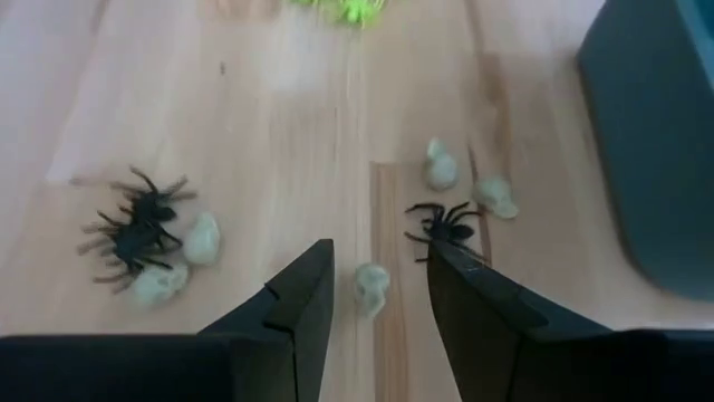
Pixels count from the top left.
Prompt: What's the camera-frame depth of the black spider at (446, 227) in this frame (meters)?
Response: 0.141 m.

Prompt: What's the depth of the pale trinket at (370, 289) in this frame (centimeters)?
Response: 13.1 cm.

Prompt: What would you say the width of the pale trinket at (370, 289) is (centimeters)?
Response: 1.1 cm.

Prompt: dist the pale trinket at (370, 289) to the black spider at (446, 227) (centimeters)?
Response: 3.8 cm.

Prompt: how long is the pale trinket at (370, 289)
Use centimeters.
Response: 1.9 cm.

